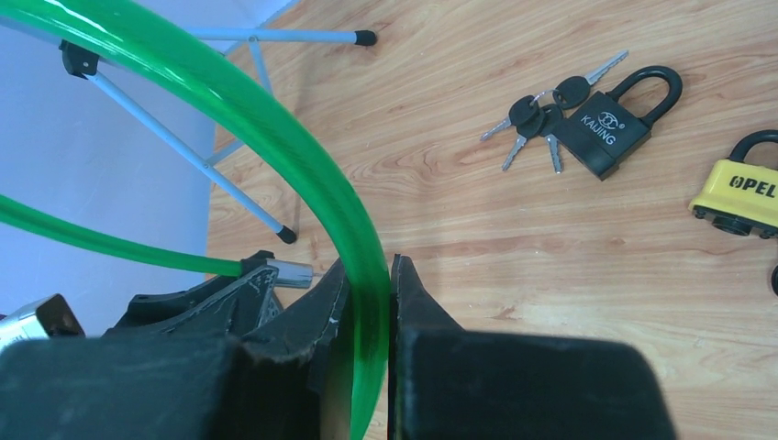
Prompt: Is the breadth of the black padlock at (604, 132) smaller than 3 centimetres?
Response: nope

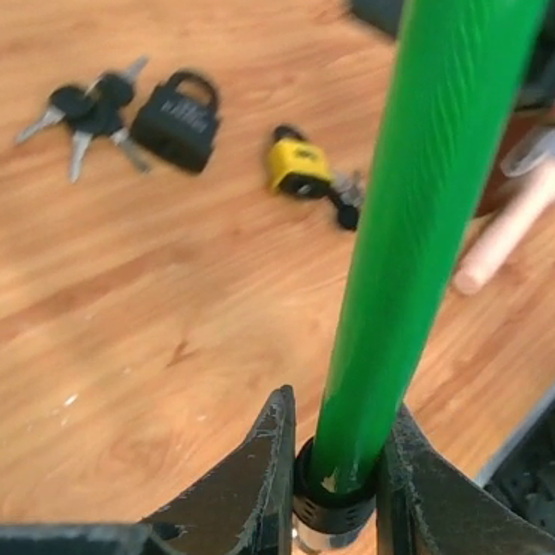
Prompt: Is the breadth of the yellow padlock at (297, 166) smaller than 3 centimetres?
Response: nope

